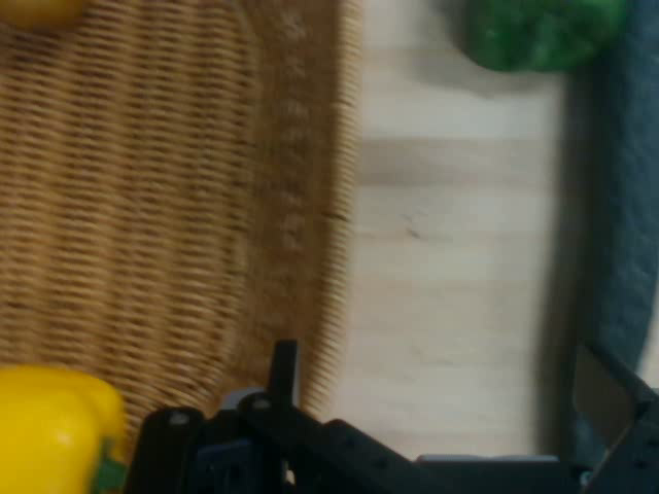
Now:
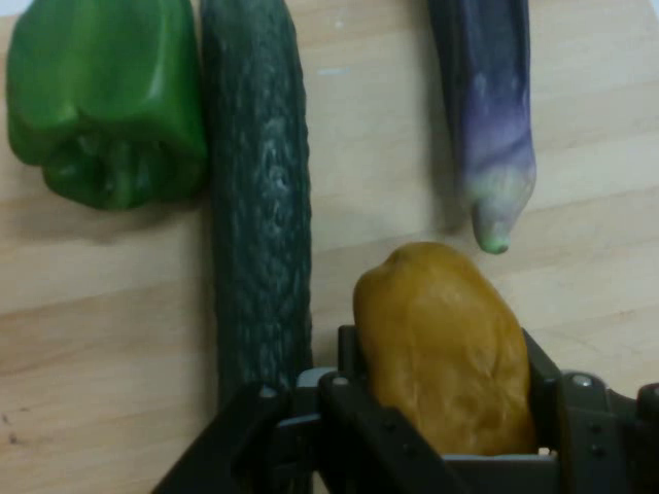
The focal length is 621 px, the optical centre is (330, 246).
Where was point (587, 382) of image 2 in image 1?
out of view
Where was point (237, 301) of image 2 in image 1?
[623, 158]
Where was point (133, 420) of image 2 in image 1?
[499, 235]
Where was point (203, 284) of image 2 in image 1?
[560, 144]
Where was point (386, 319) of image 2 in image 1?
out of view
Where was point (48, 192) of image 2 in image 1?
[445, 48]
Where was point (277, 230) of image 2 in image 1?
out of view
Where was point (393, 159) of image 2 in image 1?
out of view
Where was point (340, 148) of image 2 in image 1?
out of view
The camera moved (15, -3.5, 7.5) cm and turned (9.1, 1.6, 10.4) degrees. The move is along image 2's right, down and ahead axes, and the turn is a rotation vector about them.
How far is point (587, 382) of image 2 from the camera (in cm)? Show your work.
In image 1: out of view, so can't triangulate
Depth by eye ≈ 13.4 cm
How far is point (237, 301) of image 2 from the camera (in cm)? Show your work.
In image 1: (623, 158)
Lens distortion: small
Without the rotation = (623, 158) rotated by (-9.1, -1.6, -10.4) degrees = (586, 209)
Parallax in x = 586 - 237 = 349 px
Pixels from centre = 586 - 330 = 256 px
Depth = (focal length × move right - pixels from centre × move ahead) / parallax = (621 × 15 - 256 × 7.5) / 349 = (9315 - 1920) / 349 = 7395 / 349 = 21.2 cm
